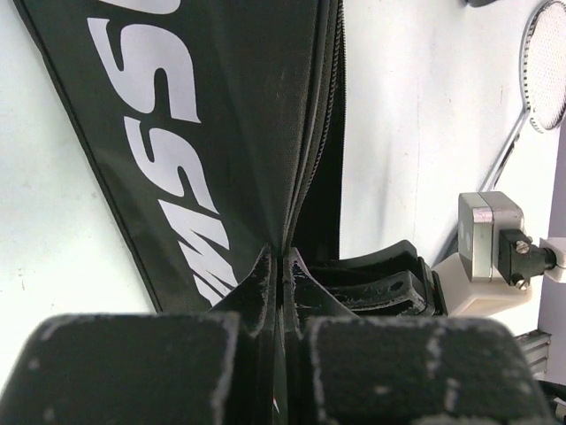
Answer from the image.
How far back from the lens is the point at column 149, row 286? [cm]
23.5 cm

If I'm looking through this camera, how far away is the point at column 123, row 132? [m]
0.196 m

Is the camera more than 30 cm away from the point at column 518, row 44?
Yep

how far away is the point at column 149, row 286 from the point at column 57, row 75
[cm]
13.9 cm

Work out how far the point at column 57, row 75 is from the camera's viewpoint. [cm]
19.5 cm

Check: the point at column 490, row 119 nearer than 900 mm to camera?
Yep

